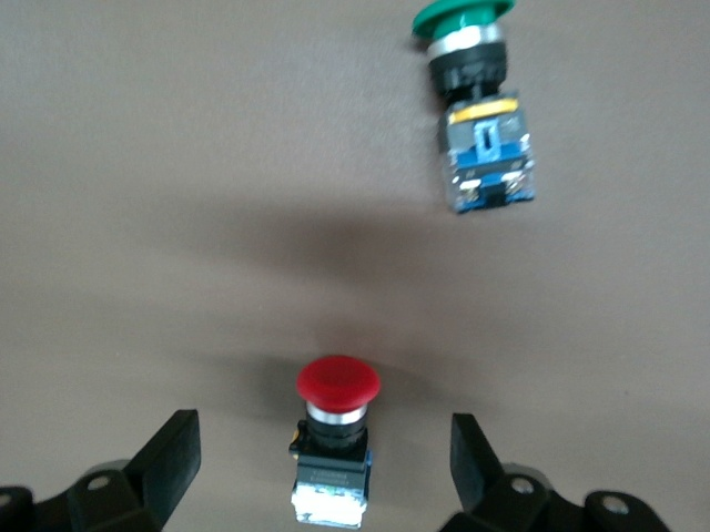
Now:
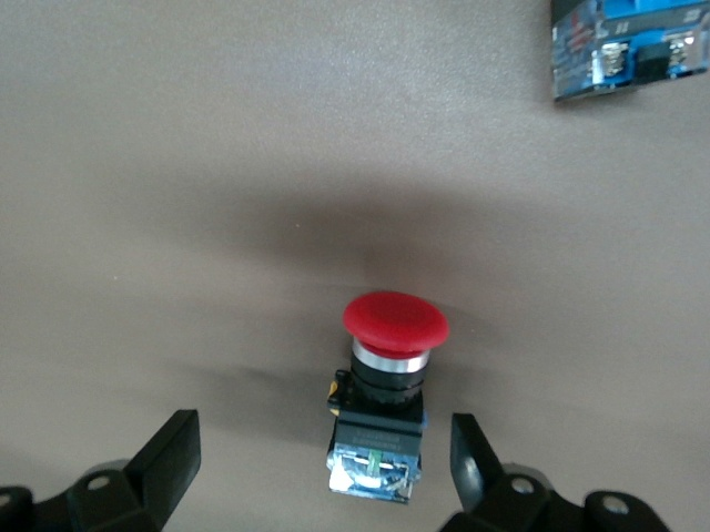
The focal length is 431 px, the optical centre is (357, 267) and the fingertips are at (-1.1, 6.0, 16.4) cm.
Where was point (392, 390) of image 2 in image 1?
[338, 437]
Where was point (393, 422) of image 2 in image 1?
[341, 463]
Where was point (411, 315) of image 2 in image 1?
[349, 378]
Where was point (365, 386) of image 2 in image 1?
[317, 435]
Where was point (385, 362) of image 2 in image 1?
[331, 417]
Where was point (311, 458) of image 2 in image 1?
[282, 493]
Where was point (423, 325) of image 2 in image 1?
[359, 385]
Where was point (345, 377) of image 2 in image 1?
[305, 426]
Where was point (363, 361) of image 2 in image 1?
[314, 417]
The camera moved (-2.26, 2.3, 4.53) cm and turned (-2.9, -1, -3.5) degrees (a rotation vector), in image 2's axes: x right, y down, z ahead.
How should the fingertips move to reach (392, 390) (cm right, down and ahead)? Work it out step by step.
Same point in image 1: (338, 437)
Lens distortion: small
With the camera's turn undone = (338, 437) rotated by (2.9, 1, 3.5) degrees = (336, 411)
Shift in x = 336 − 392 = -56 px
Pixels from centre = 336 − 357 = -21 px
Depth = (focal length × move right − pixels from centre × move ahead) ÷ shift = (431 × (-2.26) − (-21) × 4.53) ÷ (-56) = (-974.06 − (-95.13)) ÷ (-56) = -878.93 ÷ (-56) = 15.7 cm
Right of the camera = (x − centre x) × depth ÷ focal length = (392 − 357) × 15.7 ÷ 431 = 1.3 cm
Down from the camera = (y − centre y) × depth ÷ focal length = (390 − 267) × 15.7 ÷ 431 = 4.5 cm
Offset = (right, down, depth) − fingertips = (1.3, 4.5, 15.7) − (-1.1, 6.0, 16.4) = (2.4, -1.5, -0.7) cm
Would the fingertips close on that exact spot? maybe
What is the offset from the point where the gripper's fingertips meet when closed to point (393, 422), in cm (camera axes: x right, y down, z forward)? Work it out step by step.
Same point in image 1: (341, 463)
Lens distortion: small
With the camera's turn undone = (341, 463) rotated by (2.9, 1, 3.5) degrees = (338, 436)
Shift in x = 338 − 393 = -55 px
Pixels from centre = 338 − 357 = -19 px
Depth = (focal length × move right − pixels from centre × move ahead) ÷ shift = (431 × (-2.26) − (-19) × 4.53) ÷ (-55) = (-974.06 − (-86.07)) ÷ (-55) = -887.99 ÷ (-55) = 16.1 cm
Right of the camera = (x − centre x) × depth ÷ focal length = (393 − 357) × 16.1 ÷ 431 = 1.3 cm
Down from the camera = (y − centre y) × depth ÷ focal length = (422 − 267) × 16.1 ÷ 431 = 5.8 cm
Offset = (right, down, depth) − fingertips = (1.3, 5.8, 16.1) − (-1.1, 6.0, 16.4) = (2.4, -0.2, -0.3) cm
Would the fingertips close on that exact spot? maybe
